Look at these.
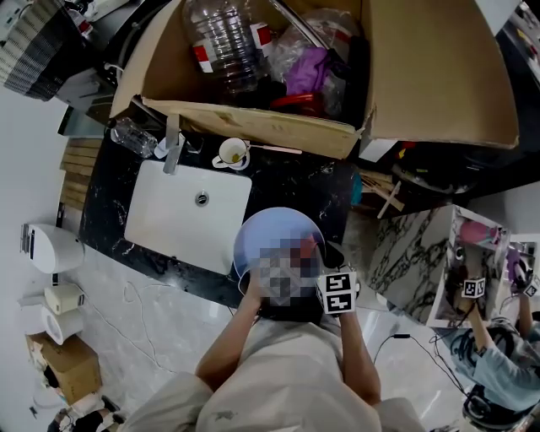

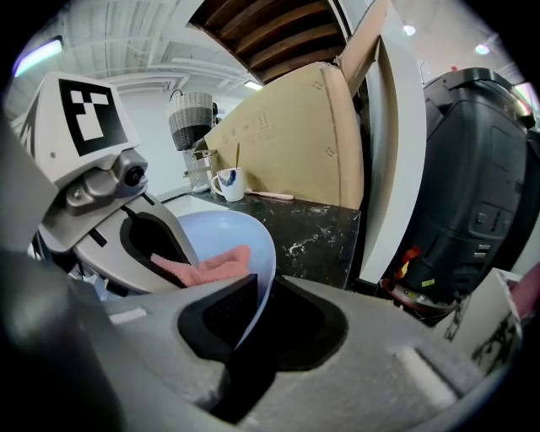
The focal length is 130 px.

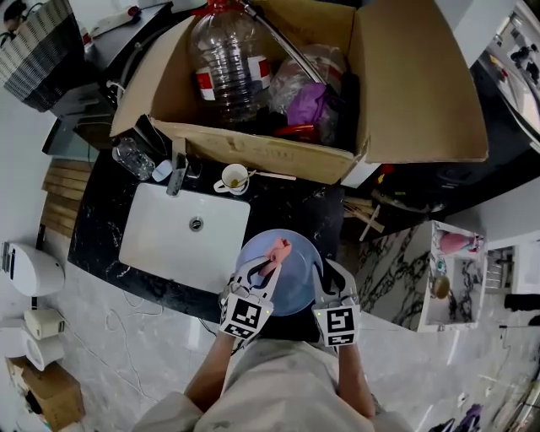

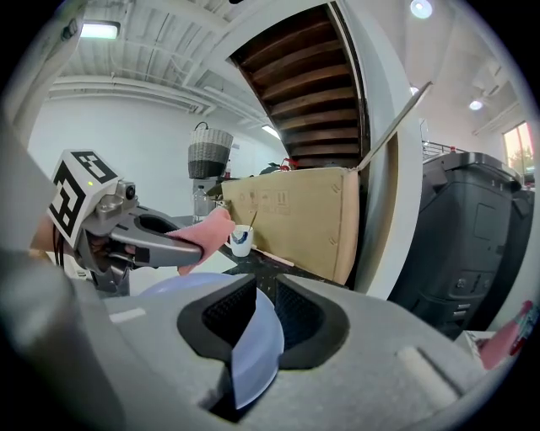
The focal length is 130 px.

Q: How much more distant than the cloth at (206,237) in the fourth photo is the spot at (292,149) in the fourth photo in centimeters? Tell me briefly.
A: My estimate is 211.7 centimetres.
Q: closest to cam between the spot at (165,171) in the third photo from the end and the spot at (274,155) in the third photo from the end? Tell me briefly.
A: The nearer one is the spot at (274,155) in the third photo from the end.
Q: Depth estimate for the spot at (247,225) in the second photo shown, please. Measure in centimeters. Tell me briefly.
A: Maybe 19.5 centimetres.
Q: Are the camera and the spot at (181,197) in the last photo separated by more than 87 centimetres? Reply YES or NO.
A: YES
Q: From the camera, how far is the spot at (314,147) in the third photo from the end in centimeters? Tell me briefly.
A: I'd say 23.3 centimetres.
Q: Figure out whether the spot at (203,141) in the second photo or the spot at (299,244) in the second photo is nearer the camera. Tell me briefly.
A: Looks like the spot at (299,244) in the second photo.
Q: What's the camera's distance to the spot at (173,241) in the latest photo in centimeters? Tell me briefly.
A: Roughly 12.0 centimetres.
